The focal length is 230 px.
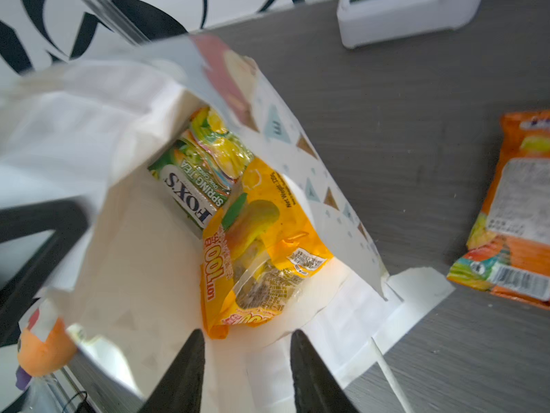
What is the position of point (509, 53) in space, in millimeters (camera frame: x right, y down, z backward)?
(226, -140, -257)

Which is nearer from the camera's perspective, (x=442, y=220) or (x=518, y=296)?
(x=518, y=296)

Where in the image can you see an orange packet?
(539, 221)

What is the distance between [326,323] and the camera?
19.7 cm

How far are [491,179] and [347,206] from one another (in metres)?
0.197

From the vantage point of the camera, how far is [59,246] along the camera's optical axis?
0.104 m

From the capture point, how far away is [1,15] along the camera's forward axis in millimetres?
360

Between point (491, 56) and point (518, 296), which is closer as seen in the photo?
point (518, 296)

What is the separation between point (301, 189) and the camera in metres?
0.099

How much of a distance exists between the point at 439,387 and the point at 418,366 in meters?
0.019

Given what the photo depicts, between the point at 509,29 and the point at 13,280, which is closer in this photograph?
the point at 13,280

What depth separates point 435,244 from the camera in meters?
0.248

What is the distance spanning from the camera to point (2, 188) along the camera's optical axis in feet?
0.259

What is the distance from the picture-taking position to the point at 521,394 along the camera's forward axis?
0.685ft

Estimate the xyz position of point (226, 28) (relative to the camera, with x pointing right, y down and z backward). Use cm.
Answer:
(-9.6, -31.9, -43.5)

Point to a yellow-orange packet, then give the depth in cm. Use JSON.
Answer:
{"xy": [253, 243], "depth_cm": 19.7}

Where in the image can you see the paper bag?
(131,250)

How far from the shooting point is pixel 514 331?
21.7cm

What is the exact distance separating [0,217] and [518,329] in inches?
13.88

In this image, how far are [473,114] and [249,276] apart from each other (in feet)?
0.879
